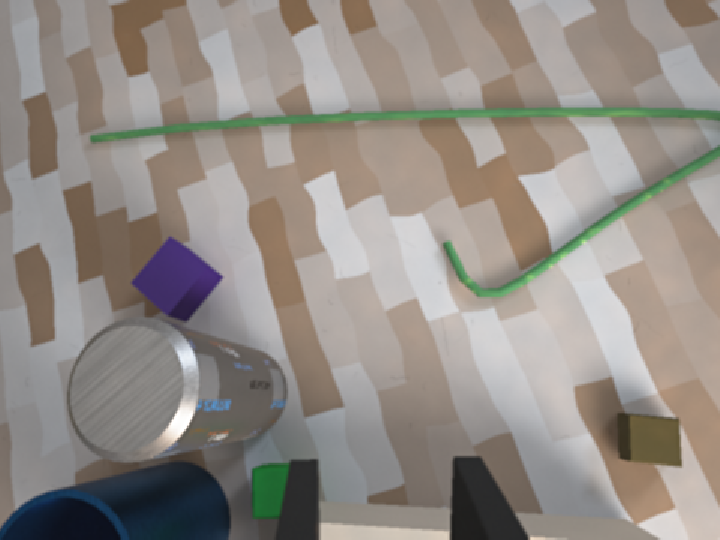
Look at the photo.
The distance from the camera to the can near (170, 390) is 0.179 m.
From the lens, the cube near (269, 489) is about 0.271 m away.
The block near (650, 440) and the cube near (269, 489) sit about 0.197 m from each other.
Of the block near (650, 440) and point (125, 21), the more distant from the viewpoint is point (125, 21).
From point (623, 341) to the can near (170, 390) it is 0.243 m.
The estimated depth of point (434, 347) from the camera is 0.304 m.
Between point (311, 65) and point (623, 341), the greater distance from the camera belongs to point (311, 65).
